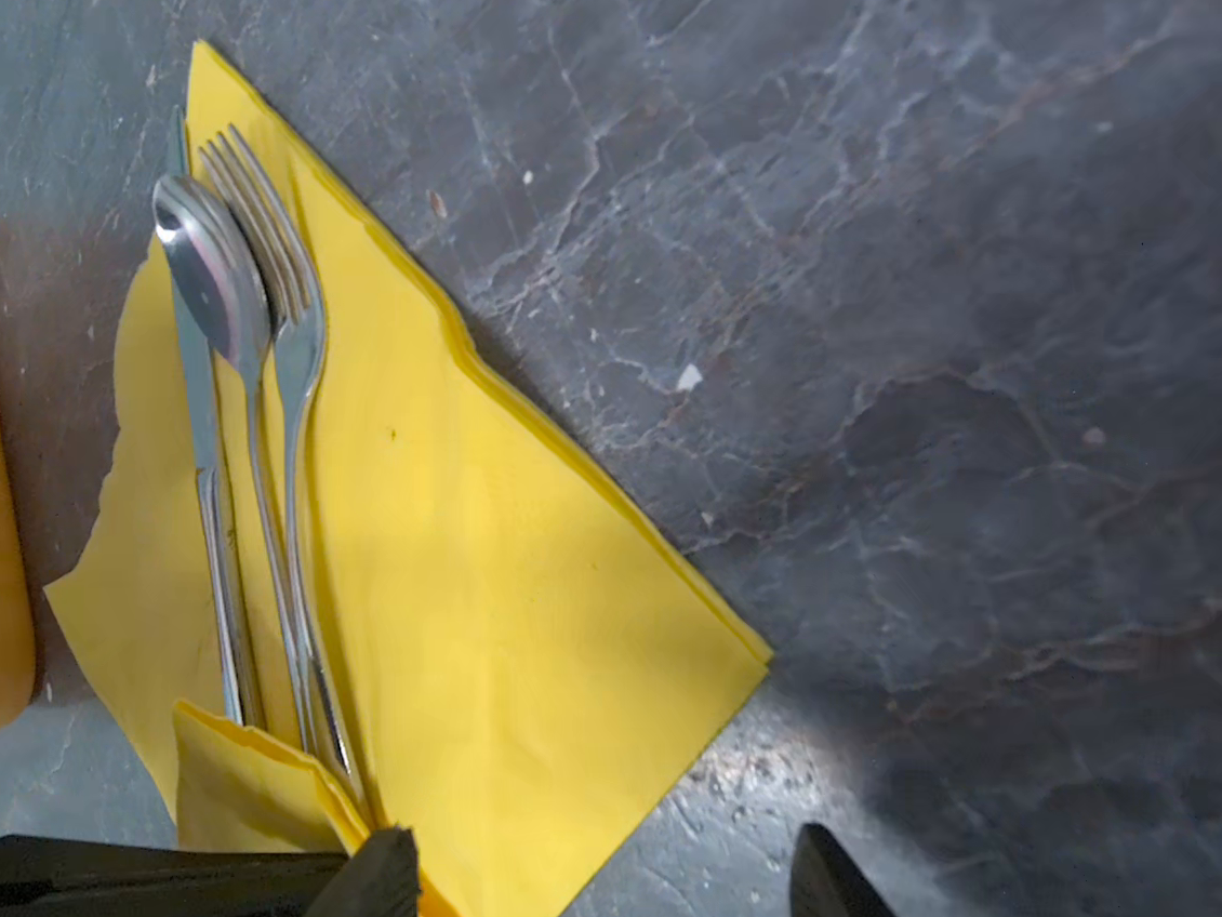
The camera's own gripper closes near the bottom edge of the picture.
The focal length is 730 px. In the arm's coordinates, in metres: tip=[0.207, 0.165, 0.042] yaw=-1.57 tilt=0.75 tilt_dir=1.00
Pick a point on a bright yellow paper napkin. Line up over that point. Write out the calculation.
Bright yellow paper napkin: at (503, 575)
Where the gripper would land: (711, 778)
Error right in the picture ≈ -0.043 m
Error up in the picture ≈ 0.026 m
Picture right, in the arm's axes = (cos(yaw), sin(yaw)) = (cos(-1.57), sin(-1.57)) = (0.001, -1.000)
Picture up, in the arm's axes = (-sin(yaw), cos(yaw)) = (1.000, 0.001)
Move = error right * picture right + error up * picture up = -0.043 * (0.001, -1.000) + 0.026 * (1.000, 0.001) = (0.026, 0.043) m
Goal = tip + move = (0.207, 0.165) + (0.026, 0.043) = (0.233, 0.208) m
Length of the move = sqrt(0.026^2 + 0.043^2) = 0.050 m
Lined up already (within 0.02 m)? 0.050 >= 0.02, so no
